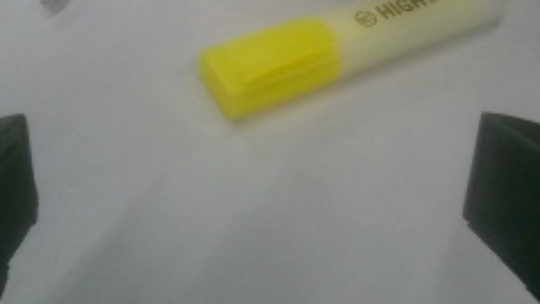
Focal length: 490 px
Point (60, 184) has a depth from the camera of 0.133m.
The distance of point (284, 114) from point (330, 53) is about 0.024m.
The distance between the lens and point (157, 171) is 0.141m.
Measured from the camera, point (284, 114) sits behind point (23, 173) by 0.081m.
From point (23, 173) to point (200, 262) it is 0.061m.
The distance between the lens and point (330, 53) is 0.159m.
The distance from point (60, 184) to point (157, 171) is 0.028m.
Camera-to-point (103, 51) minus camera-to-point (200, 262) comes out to 0.030m.
